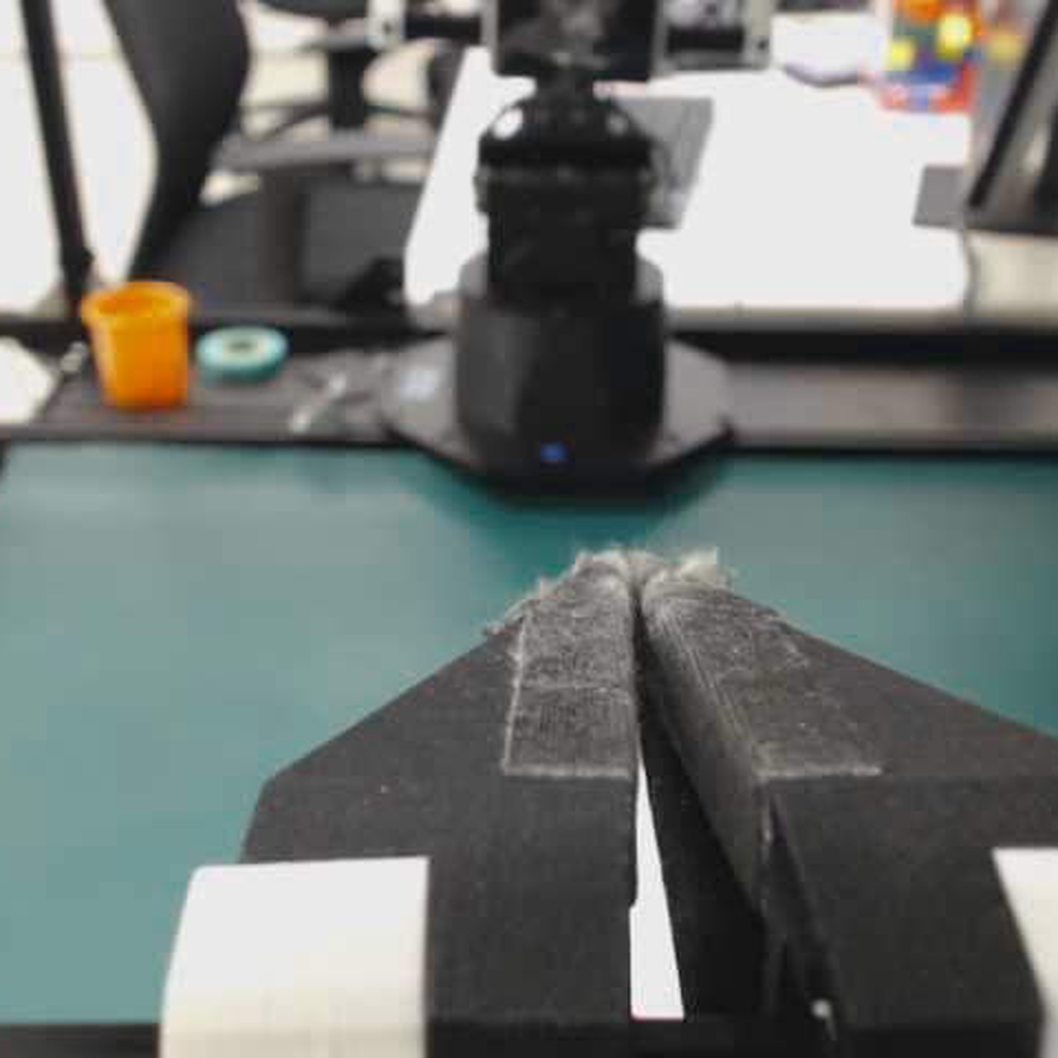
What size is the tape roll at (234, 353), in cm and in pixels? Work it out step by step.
True size ≈ 4.9 cm
Opposite edges: (197, 354), (285, 354)
Apparent size = 285 − 197 = 88 px
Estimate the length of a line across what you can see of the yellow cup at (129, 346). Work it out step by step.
True size ≈ 4.9 cm
Opposite edges: (93, 346), (188, 346)
Apparent size = 188 − 93 = 95 px
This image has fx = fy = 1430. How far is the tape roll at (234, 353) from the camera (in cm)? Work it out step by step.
Distance = focal length × true size / apparent size = 1430 × 4.9 / 88 = 79.6 cm
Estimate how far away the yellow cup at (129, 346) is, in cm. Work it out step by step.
Distance = focal length × true size / apparent size = 1430 × 4.9 / 95 = 73.8 cm
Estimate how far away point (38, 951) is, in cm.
48.1
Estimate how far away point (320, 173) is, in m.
1.426
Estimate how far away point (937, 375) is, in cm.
83.2
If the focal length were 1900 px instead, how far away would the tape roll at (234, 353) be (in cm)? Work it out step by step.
Distance = focal length × true size / apparent size = 1900 × 4.9 / 88 = 105.8 cm
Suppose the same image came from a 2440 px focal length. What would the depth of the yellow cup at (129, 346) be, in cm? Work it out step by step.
Distance = focal length × true size / apparent size = 2440 × 4.9 / 95 = 125.9 cm
